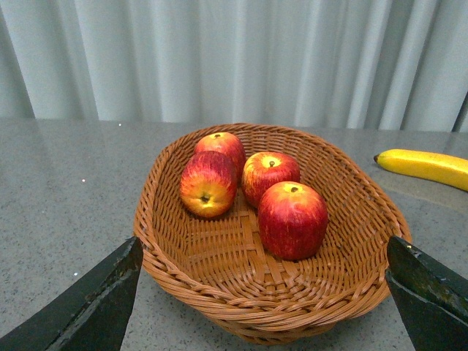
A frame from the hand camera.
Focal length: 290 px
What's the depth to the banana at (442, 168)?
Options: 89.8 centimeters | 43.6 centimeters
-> 43.6 centimeters
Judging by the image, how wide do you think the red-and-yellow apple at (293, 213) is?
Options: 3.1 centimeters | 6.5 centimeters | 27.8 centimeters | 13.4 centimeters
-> 6.5 centimeters
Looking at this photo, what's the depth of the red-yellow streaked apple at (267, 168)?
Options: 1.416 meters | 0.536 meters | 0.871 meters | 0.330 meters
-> 0.330 meters
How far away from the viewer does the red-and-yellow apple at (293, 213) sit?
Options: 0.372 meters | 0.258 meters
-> 0.258 meters
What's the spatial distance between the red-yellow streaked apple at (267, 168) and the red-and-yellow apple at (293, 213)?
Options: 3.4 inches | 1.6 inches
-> 3.4 inches
